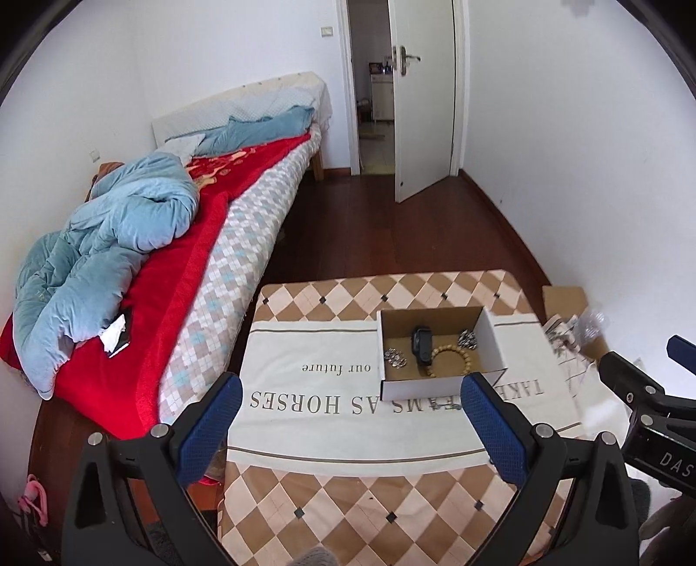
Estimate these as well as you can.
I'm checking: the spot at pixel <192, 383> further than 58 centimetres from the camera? nope
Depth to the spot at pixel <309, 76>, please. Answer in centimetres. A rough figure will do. 147 centimetres
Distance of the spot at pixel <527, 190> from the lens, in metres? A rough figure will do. 1.13 metres
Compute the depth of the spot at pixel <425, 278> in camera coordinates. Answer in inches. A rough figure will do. 22 inches
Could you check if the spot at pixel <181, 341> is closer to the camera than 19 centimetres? nope
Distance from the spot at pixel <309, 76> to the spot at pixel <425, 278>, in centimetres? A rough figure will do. 188 centimetres
